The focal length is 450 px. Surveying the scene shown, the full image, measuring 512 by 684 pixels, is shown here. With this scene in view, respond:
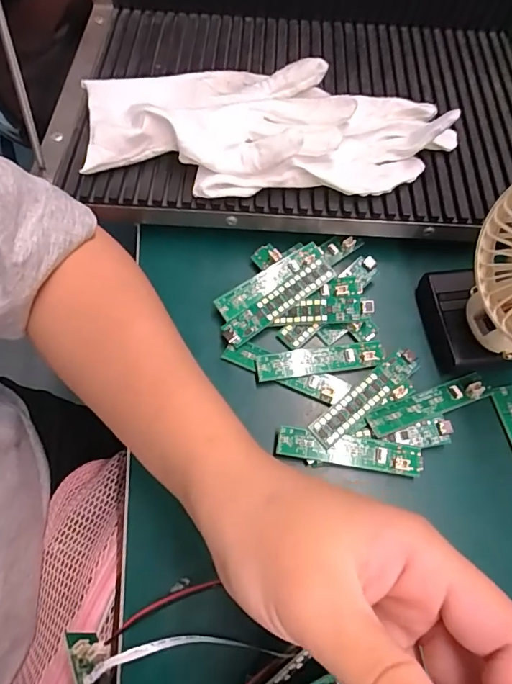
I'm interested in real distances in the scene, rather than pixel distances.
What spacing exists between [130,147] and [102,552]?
10.27 inches

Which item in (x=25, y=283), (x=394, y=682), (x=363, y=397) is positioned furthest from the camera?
(x=363, y=397)

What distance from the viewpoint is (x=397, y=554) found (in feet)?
0.449

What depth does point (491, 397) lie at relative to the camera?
0.920 feet

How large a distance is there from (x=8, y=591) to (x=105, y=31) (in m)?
0.414

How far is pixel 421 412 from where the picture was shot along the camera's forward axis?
272mm

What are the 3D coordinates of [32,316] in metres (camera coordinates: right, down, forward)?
(-0.125, -0.014, 0.248)

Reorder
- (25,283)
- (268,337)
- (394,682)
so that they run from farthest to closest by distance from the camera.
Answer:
1. (268,337)
2. (25,283)
3. (394,682)

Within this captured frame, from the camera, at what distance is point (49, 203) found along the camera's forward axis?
24.9 cm

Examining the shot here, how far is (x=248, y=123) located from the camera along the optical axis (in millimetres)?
289

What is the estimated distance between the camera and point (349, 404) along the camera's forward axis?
10.60 inches

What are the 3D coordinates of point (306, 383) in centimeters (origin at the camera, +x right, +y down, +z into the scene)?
(3.2, 2.6, 28.0)

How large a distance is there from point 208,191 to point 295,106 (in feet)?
0.272

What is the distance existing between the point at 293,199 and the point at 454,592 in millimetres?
239

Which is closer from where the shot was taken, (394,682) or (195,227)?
(394,682)

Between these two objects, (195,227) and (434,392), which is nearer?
(434,392)

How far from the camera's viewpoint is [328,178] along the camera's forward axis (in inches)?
11.48

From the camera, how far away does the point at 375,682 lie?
116 mm

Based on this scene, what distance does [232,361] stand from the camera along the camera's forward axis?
0.289 m

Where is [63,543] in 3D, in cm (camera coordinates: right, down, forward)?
(-13.0, 13.6, 30.0)

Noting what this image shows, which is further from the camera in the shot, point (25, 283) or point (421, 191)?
point (421, 191)

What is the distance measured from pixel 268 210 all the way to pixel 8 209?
152 mm

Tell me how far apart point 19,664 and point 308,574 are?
242 mm
